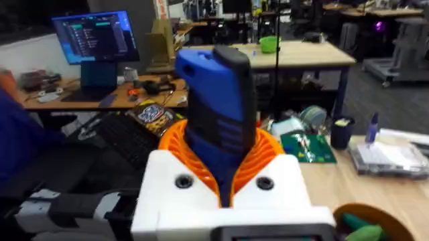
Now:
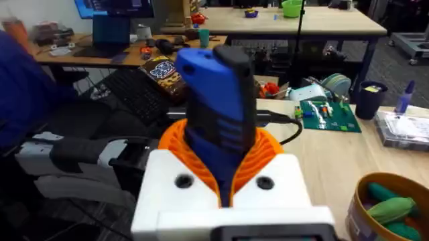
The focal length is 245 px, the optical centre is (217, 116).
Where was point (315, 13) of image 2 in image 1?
[290, 48]
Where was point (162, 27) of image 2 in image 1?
[148, 67]
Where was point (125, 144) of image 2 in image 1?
[119, 197]
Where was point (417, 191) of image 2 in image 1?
[386, 220]
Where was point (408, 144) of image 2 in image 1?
[378, 172]
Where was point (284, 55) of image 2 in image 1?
[266, 85]
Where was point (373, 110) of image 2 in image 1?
[345, 141]
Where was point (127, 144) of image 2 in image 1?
[120, 196]
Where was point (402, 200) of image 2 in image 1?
[372, 227]
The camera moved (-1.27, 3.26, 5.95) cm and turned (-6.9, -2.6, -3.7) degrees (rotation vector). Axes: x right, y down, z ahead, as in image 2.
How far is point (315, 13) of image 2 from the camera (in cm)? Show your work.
In image 1: (290, 48)
Lens distortion: small
With the camera's turn undone = (290, 48) rotated by (6.9, 2.6, 3.7) degrees = (311, 19)
Parallax in y = 19 - 13 = 6 px, too small to triangulate
Depth ≈ 252.0 cm
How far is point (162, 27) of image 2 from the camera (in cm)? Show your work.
In image 1: (148, 67)
Lens distortion: small
With the camera's turn undone = (148, 67) rotated by (6.9, 2.6, 3.7) degrees = (162, 32)
Parallax in y = 32 - 27 = 5 px, too small to triangulate
Depth ≈ 228.4 cm
